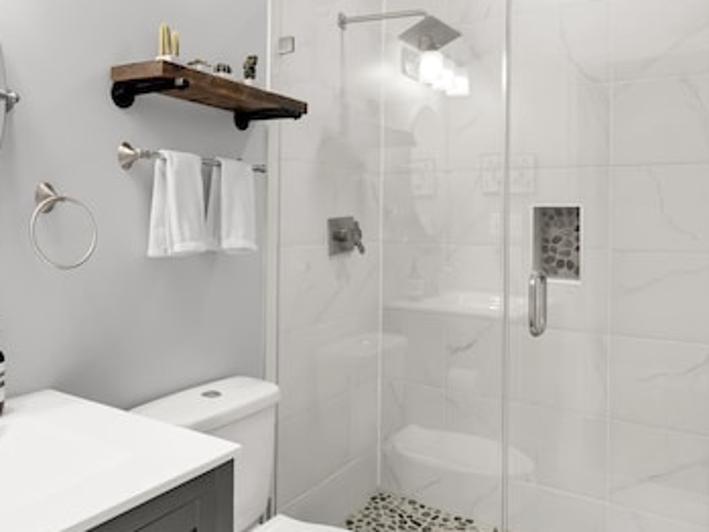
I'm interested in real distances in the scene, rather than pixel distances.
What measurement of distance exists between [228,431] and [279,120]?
3.22 feet

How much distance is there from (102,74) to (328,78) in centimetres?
90

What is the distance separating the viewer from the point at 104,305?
1387 millimetres

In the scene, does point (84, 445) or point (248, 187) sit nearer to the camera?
point (84, 445)

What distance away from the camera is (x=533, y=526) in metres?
2.18

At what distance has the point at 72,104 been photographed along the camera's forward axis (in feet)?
4.18

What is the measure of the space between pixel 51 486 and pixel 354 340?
130 cm

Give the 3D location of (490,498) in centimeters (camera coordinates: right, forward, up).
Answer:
(41, 210, -73)

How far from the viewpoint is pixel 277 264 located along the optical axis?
2000mm

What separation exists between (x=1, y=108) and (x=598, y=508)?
6.86 ft

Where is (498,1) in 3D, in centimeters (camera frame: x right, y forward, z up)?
(44, 197, 83)

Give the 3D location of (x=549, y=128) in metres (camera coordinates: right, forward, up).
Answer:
(0.61, 2.08, 0.45)

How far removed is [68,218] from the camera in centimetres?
129

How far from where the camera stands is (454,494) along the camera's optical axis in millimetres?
2154

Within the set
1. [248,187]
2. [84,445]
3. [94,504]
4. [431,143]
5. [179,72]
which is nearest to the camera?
[94,504]

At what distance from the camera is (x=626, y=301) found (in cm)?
212

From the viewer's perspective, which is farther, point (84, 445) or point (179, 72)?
point (179, 72)

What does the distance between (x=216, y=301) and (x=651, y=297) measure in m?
1.35

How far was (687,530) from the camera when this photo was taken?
2.10 metres

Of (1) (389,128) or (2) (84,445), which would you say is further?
(1) (389,128)

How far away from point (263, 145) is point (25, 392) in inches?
40.0

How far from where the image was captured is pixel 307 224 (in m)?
2.07

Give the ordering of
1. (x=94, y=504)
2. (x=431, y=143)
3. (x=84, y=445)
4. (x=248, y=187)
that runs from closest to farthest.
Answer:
(x=94, y=504)
(x=84, y=445)
(x=248, y=187)
(x=431, y=143)
